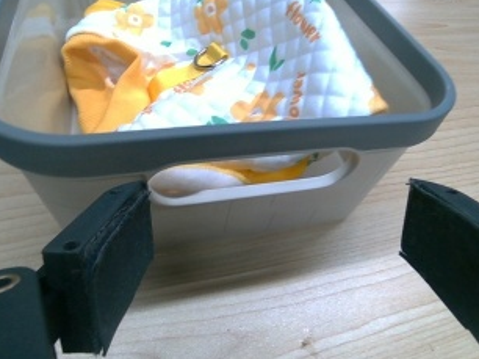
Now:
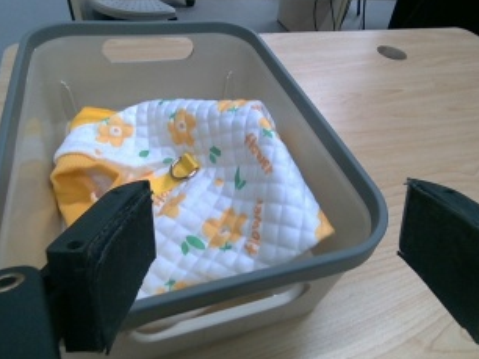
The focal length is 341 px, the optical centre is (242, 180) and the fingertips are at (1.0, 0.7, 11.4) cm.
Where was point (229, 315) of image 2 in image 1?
[260, 191]
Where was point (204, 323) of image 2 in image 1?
[230, 195]
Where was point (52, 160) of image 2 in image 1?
[64, 43]
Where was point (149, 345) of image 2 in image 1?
[169, 212]
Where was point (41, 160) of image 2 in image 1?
[51, 37]
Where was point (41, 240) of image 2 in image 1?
[49, 119]
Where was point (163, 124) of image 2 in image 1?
[189, 10]
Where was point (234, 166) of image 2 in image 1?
[270, 46]
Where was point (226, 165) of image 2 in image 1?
[260, 47]
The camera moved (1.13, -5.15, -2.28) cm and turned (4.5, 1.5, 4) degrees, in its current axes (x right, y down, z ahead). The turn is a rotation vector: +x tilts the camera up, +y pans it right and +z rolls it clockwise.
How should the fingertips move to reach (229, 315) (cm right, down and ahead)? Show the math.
Match in image 1: (260, 191)
Lens distortion: small
With the camera's turn undone = (260, 191) rotated by (-4.5, -1.5, -4) degrees = (253, 217)
Parallax in y = 217 - 315 = -98 px
Pixels from centre = 217 - 180 = 37 px
Depth = (focal length * move down - pixels from centre * move ahead) / parallax = (341 * (-5.15) - 37 * (-2.28)) / (-98) = (-1756.15 - (-84.36)) / (-98) = -1671.79 / (-98) = 17.1 cm
Right of the camera = (x - centre x) * depth / focal length = (229 - 242) * 17.1 / 341 = -0.7 cm
Down from the camera = (y - centre y) * depth / focal length = (315 - 180) * 17.1 / 341 = 6.8 cm
Offset = (right, down, depth) - fingertips = (-0.7, 6.8, 17.1) - (1.0, 0.7, 11.4) = (-1.7, 6.1, 5.7) cm
Would the fingertips close on that exact spot? no
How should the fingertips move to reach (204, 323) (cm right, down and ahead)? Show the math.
Match in image 1: (230, 195)
Lens distortion: small
With the camera's turn undone = (230, 195) rotated by (-4.5, -1.5, -4) degrees = (223, 223)
Parallax in y = 223 - 323 = -100 px
Pixels from centre = 223 - 180 = 43 px
Depth = (focal length * move down - pixels from centre * move ahead) / parallax = (341 * (-5.15) - 43 * (-2.28)) / (-100) = (-1756.15 - (-98.04)) / (-100) = -1658.11 / (-100) = 16.6 cm
Right of the camera = (x - centre x) * depth / focal length = (204 - 242) * 16.6 / 341 = -1.8 cm
Down from the camera = (y - centre y) * depth / focal length = (323 - 180) * 16.6 / 341 = 7.0 cm
Offset = (right, down, depth) - fingertips = (-1.8, 7.0, 16.6) - (1.0, 0.7, 11.4) = (-2.8, 6.3, 5.2) cm
Would the fingertips close on that exact spot? no
